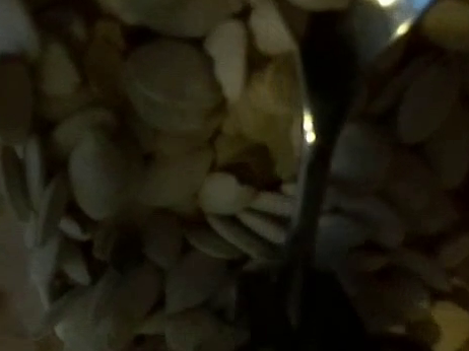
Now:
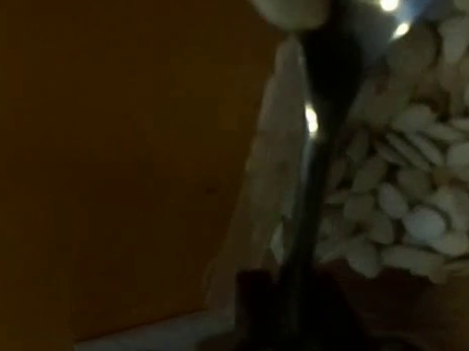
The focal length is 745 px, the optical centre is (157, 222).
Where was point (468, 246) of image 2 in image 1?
out of view
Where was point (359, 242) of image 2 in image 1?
out of view
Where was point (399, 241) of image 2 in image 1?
out of view
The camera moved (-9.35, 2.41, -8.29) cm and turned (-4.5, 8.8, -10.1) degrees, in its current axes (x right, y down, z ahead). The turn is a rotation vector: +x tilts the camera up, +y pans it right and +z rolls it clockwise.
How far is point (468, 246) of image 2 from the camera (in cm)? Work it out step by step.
Match in image 1: out of view, so can't triangulate
Depth by eye: about 28.0 cm
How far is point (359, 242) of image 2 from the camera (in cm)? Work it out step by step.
Match in image 1: out of view, so can't triangulate
Depth by eye: about 28.7 cm
